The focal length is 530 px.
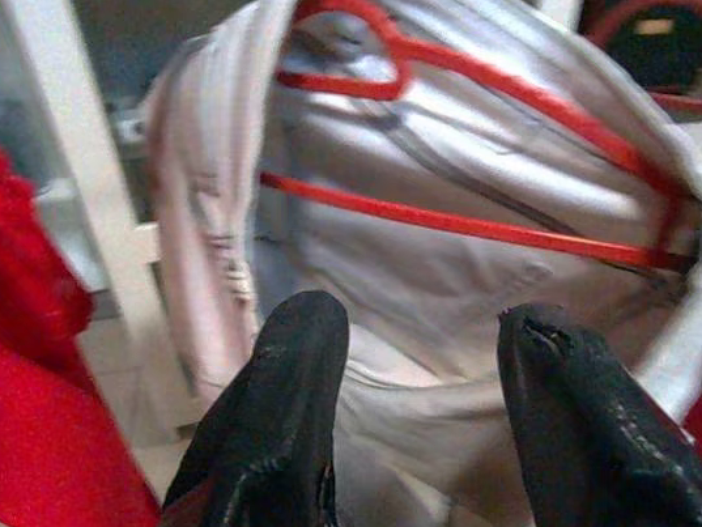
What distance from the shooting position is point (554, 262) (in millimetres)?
221

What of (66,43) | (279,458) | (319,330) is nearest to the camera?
(279,458)

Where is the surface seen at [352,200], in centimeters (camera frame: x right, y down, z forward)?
(0.1, -2.9, 24.9)

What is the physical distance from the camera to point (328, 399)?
80 millimetres

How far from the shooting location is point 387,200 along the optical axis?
244 mm

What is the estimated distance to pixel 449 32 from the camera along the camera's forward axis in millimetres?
210

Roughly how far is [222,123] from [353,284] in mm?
102

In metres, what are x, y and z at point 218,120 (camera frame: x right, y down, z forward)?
(-0.050, -0.054, 0.208)

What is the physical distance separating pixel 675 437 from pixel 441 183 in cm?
18.0

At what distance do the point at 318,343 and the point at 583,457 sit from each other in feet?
0.128

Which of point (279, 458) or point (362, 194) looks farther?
point (362, 194)

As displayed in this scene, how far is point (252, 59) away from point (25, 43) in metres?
0.628

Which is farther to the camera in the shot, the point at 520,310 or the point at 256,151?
the point at 256,151

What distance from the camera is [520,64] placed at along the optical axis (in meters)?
0.203

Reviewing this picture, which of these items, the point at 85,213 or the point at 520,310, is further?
the point at 85,213

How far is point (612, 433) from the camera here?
0.059m

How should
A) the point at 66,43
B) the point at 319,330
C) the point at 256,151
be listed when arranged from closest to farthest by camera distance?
the point at 319,330 < the point at 256,151 < the point at 66,43

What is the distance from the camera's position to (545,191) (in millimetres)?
211

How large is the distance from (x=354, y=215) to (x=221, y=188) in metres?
0.065

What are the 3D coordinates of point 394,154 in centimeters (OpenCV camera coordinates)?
(1.9, -4.7, 23.5)

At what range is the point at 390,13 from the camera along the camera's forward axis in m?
0.216

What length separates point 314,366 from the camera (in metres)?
0.073

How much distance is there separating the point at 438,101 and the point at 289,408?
0.184 meters
